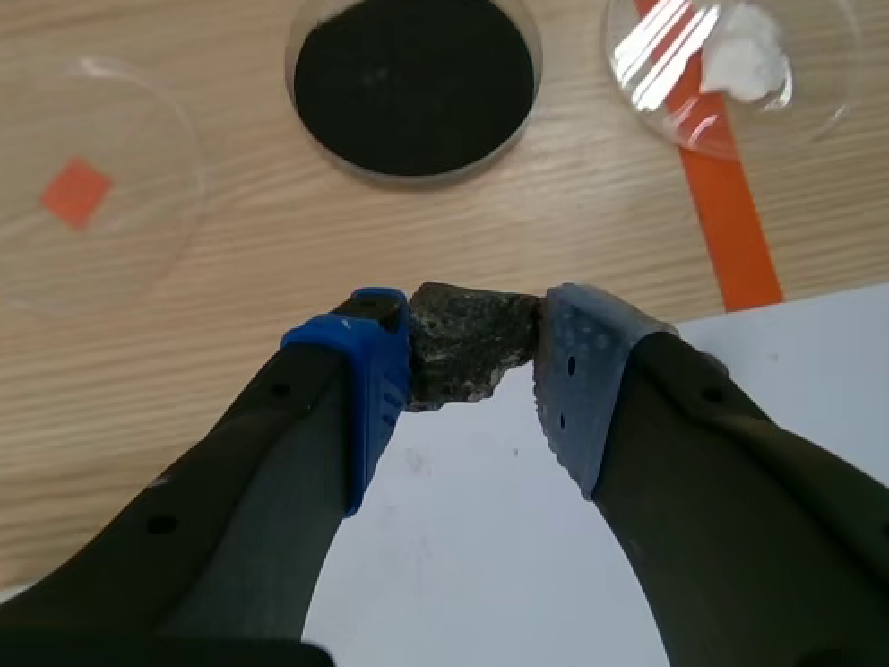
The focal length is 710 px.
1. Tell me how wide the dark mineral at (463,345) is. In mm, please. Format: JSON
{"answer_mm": 24}
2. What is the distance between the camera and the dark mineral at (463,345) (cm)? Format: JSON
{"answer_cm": 13.2}
